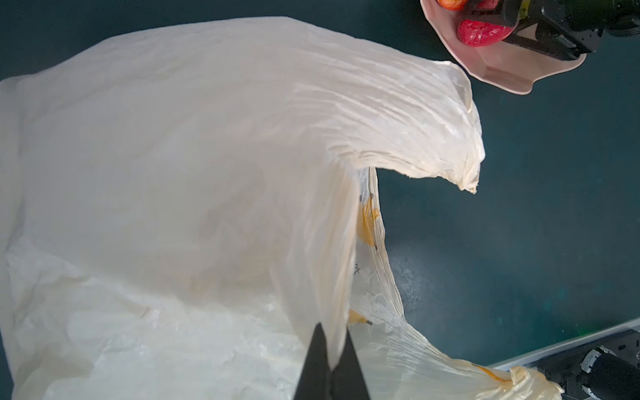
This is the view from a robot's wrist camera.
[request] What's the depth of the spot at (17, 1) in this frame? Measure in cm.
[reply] Roughly 24.5 centimeters
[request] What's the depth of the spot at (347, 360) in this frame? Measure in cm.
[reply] Roughly 7.8 centimeters
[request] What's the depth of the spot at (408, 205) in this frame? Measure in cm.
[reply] Roughly 34.3 centimeters
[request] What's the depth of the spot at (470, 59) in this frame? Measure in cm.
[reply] Roughly 30.1 centimeters
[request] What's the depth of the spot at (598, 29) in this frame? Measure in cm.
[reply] Roughly 22.2 centimeters
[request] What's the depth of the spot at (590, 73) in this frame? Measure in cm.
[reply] Roughly 38.2 centimeters
